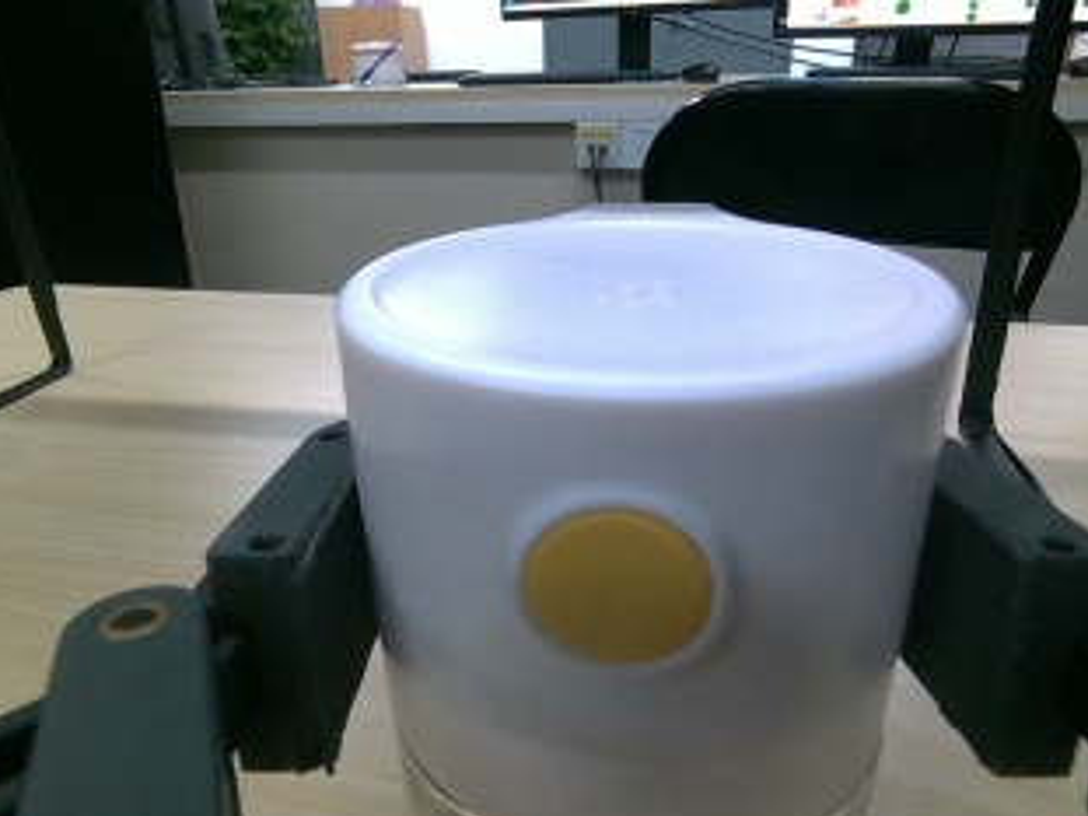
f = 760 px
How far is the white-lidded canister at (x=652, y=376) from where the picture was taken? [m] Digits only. 0.056
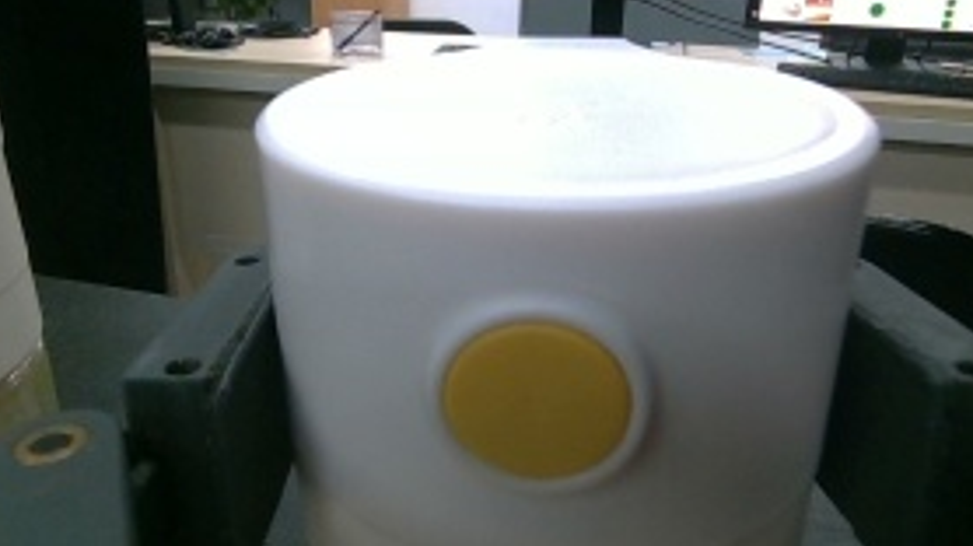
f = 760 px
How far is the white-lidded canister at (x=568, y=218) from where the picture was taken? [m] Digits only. 0.055
